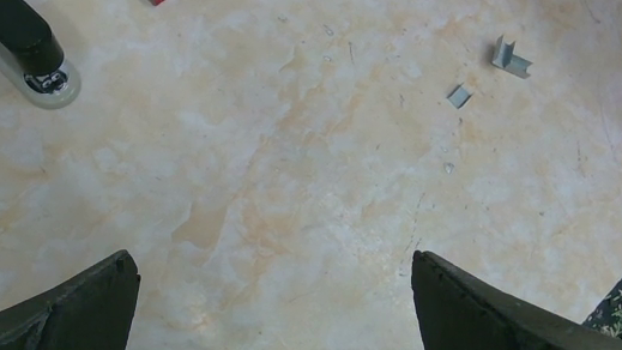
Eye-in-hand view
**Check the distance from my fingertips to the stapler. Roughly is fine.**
Right now, the stapler is 0.22 meters from the gripper tips.

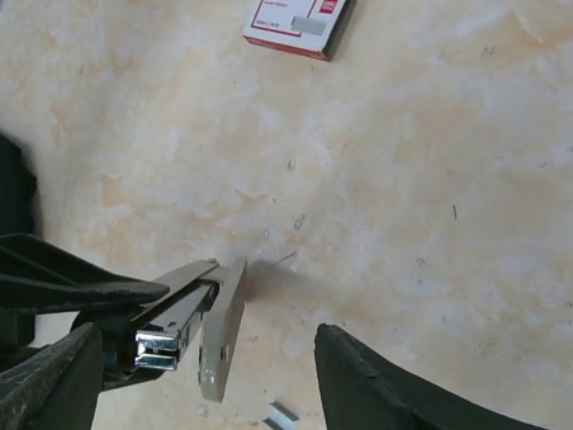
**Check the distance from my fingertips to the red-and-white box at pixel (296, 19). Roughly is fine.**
Right now, the red-and-white box is 0.24 meters from the gripper tips.

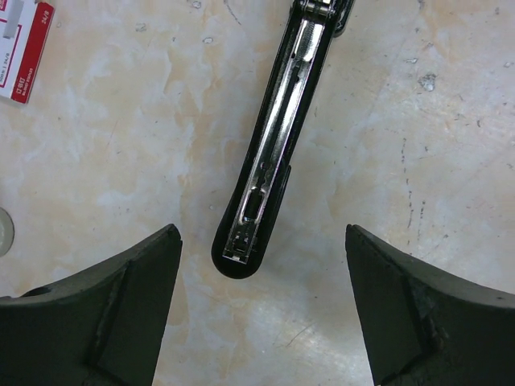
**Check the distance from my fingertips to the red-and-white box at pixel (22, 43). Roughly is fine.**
Right now, the red-and-white box is 0.20 meters from the gripper tips.

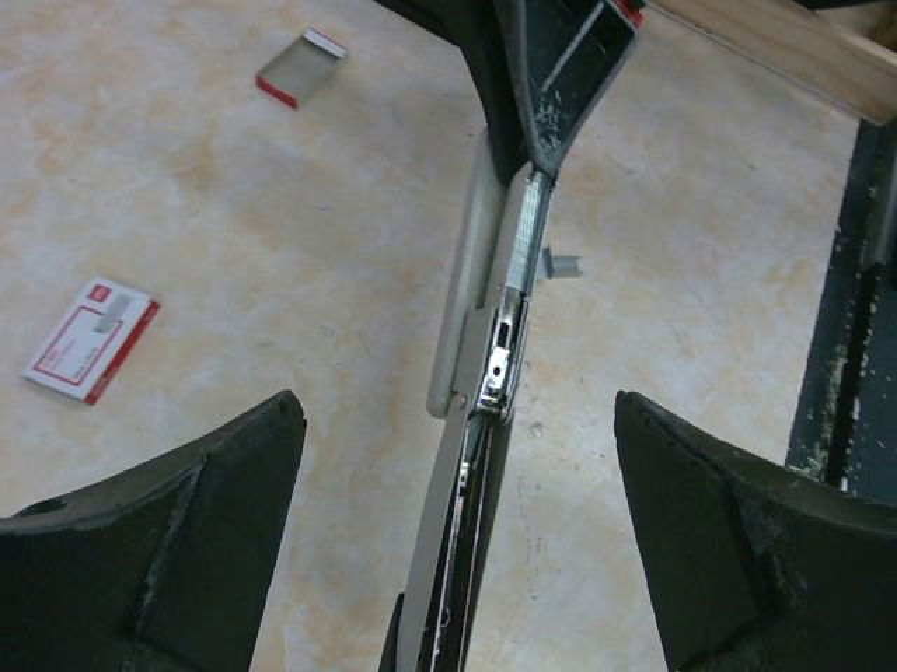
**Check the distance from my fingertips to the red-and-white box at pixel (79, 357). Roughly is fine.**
Right now, the red-and-white box is 0.26 meters from the gripper tips.

